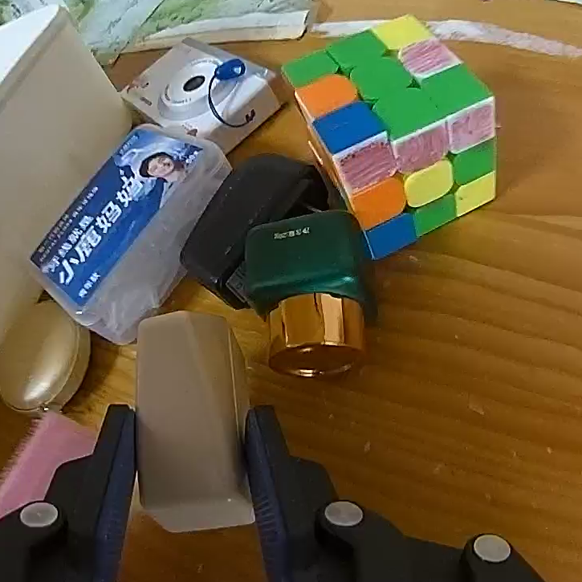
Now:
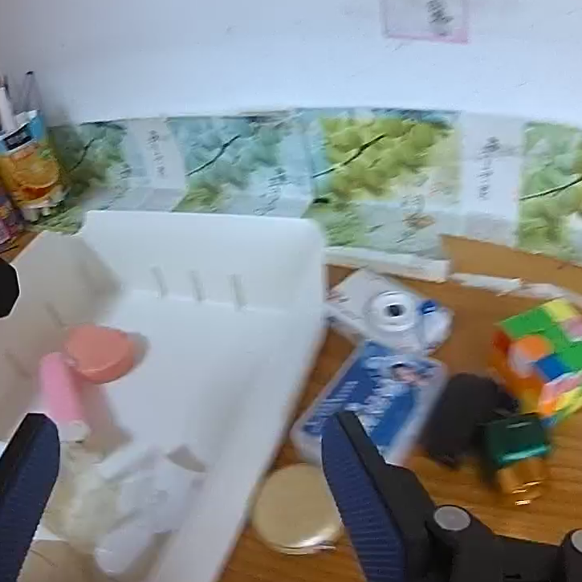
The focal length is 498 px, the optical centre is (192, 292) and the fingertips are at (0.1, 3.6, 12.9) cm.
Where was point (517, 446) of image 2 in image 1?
[287, 270]
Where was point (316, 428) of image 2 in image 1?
[42, 255]
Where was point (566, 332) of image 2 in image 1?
[403, 67]
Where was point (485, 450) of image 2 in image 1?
[244, 276]
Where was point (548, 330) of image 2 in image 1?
[361, 65]
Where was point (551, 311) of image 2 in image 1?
[384, 34]
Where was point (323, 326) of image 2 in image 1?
[121, 122]
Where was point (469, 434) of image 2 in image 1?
[236, 249]
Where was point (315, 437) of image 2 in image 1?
[40, 267]
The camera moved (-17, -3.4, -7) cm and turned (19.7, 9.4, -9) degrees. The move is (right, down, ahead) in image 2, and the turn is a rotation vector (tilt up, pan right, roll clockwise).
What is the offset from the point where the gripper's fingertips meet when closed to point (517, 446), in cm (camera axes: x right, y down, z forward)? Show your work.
Same point in image 1: (287, 270)
Lens distortion: too large to triangulate
Depth by eye ≈ 20.8 cm
Right of the camera ≈ 16.8 cm
Down from the camera ≈ 7.9 cm
Offset = (right, down, depth) - fingertips = (16.8, 7.9, 20.8) - (0.1, 3.6, 12.9) = (16.7, 4.3, 7.9) cm
Between the fingers? no
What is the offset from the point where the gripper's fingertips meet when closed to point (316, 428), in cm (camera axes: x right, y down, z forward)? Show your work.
Same point in image 1: (42, 255)
Lens distortion: small
With the camera's turn undone = (42, 255) rotated by (-19.7, -9.4, 9) degrees = (-64, 400)
Shift in x = -64 - 316 = -380 px
Pixels from centre = -64 - 192 = -256 px
Depth = (focal length * move right - pixels from centre * move ahead) / shift = (498 * (-17) - (-256) * (-7)) / (-380) = (-8466 - 1792) / (-380) = -10258 / (-380) = 27.0 cm
Right of the camera ≈ 7.1 cm
Down from the camera ≈ 7.8 cm
Offset = (right, down, depth) - fingertips = (7.1, 7.8, 27.0) - (0.1, 3.6, 12.9) = (7.0, 4.2, 14.1) cm
Between the fingers? no
